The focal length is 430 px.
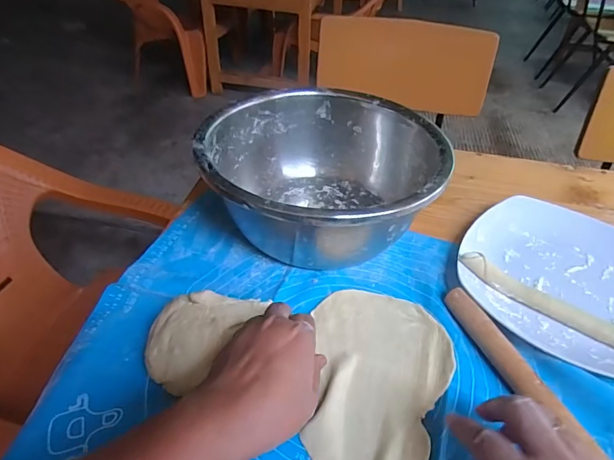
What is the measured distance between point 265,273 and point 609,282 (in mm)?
375

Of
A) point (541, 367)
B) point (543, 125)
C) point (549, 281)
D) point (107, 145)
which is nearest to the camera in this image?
point (541, 367)

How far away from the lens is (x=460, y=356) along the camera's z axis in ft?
1.250

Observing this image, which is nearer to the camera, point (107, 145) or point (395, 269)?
point (395, 269)

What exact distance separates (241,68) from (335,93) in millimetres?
2072

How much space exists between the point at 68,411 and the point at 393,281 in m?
0.312

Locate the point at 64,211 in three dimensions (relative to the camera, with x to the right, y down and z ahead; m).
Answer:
(-0.807, -0.063, 1.483)

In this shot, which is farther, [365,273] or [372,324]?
[365,273]

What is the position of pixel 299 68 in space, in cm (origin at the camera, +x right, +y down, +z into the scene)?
(-3.5, -78.3, 210.5)

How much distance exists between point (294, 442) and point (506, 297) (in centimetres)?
25.5

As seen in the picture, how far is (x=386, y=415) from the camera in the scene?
0.344 metres

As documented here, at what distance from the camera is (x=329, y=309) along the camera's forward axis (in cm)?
42.2

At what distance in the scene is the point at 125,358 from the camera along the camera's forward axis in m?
0.382

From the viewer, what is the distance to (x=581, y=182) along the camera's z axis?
614 mm

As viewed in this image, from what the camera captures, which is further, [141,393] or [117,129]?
[117,129]

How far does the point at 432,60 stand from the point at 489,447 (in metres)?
0.933

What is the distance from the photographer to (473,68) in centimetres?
97.5

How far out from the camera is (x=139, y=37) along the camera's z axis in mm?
2377

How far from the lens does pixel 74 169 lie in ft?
5.466

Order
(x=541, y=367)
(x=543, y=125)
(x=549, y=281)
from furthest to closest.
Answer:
(x=543, y=125) > (x=549, y=281) > (x=541, y=367)

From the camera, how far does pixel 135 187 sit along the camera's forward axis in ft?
6.138

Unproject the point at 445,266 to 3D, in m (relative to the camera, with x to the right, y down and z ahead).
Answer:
(0.153, 0.040, 0.468)

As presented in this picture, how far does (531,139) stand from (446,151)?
1878 millimetres
